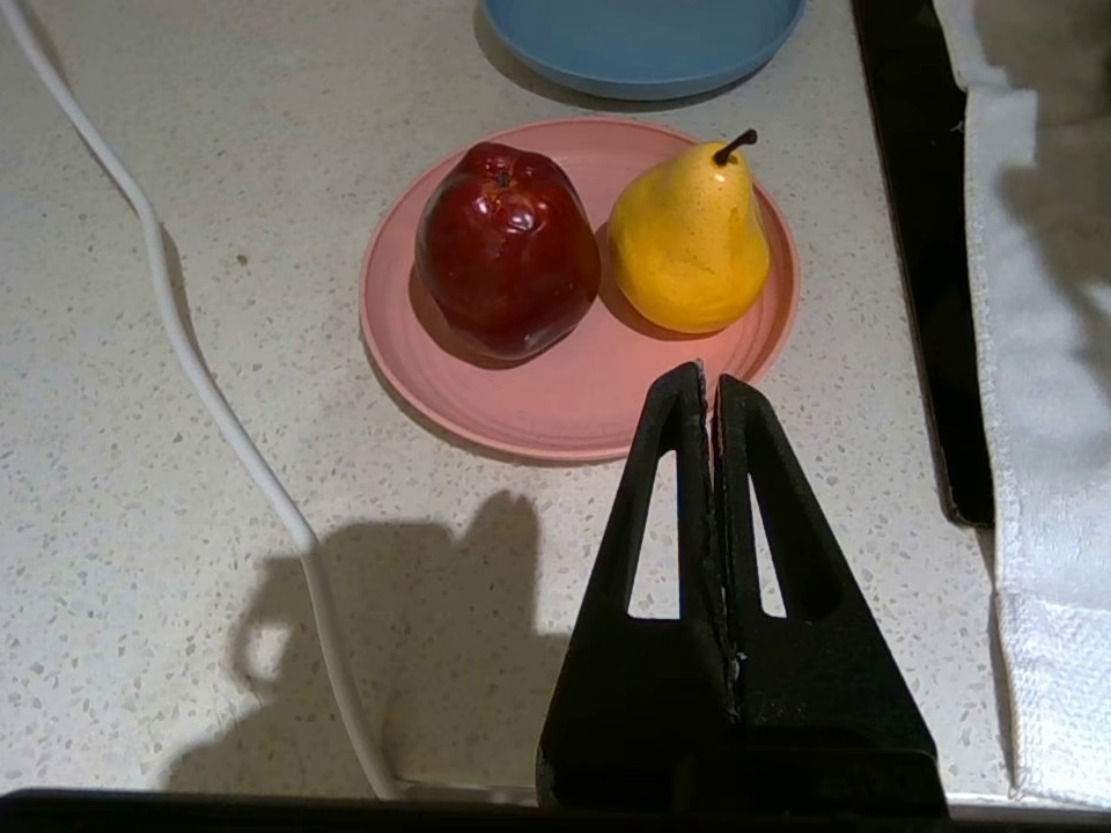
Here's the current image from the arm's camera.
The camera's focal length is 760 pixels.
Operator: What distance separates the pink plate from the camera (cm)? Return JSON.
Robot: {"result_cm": 32}
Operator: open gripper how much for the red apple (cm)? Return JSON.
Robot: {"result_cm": 7}
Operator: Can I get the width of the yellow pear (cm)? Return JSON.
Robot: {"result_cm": 6}
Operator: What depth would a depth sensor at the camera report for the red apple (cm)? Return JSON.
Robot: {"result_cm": 27}
